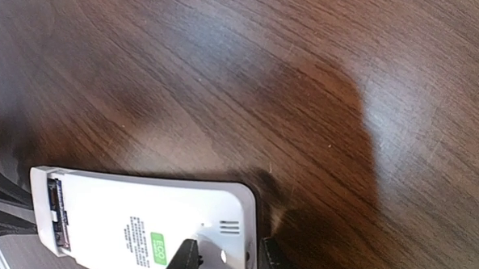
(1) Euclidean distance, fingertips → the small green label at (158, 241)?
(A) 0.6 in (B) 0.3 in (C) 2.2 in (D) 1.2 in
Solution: (D)
